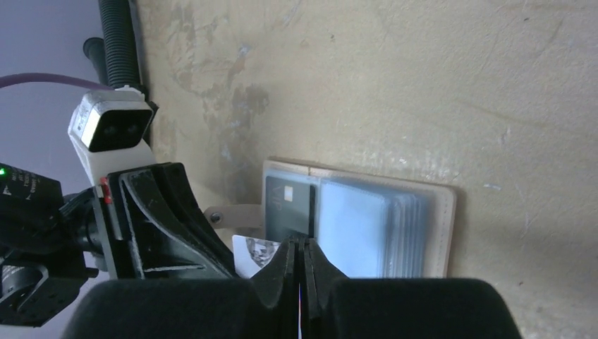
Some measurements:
**Question:** Determine whether the spot at (x=54, y=150) is located at a distance greater than 1500 millimetres from the camera.
**Answer:** no

**Question:** Which lies at a shorter distance from the camera: the spot at (x=288, y=127) or the spot at (x=401, y=143)?
**Answer:** the spot at (x=401, y=143)

**Question:** In terms of depth, which comes first from the camera: the spot at (x=56, y=299) or the spot at (x=466, y=174)?
**Answer:** the spot at (x=466, y=174)

**Question:** The spot at (x=229, y=86) — depth (millimeters)? Don't use digits.
**Answer:** three hundred eight millimetres

**Question:** how far is the spot at (x=423, y=228) from the spot at (x=466, y=174) in real life
Measure in millimeters. Don't use digits.
**Answer:** thirty-five millimetres

**Question:** please estimate depth for the spot at (x=423, y=228)
Measure in millimeters. Don't use digits.
**Answer:** one hundred sixty-one millimetres

**Question:** need distance the spot at (x=229, y=86) to the spot at (x=401, y=143)
Measure in millimeters. Don't use digits.
**Answer:** two hundred one millimetres

